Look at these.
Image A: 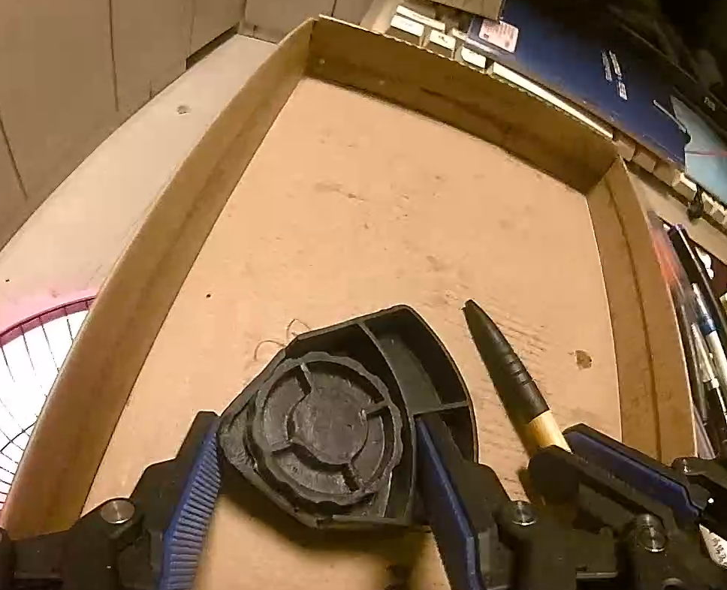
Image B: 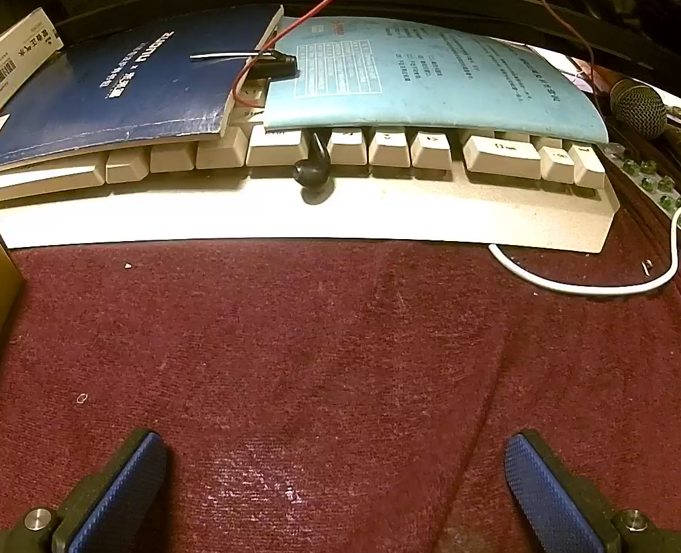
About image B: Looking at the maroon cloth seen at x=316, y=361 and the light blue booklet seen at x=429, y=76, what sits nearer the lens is the maroon cloth.
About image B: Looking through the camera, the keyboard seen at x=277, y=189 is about 17 cm away.
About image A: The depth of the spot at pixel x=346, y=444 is 11 cm.
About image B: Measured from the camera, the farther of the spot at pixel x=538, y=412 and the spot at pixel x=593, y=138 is the spot at pixel x=593, y=138.
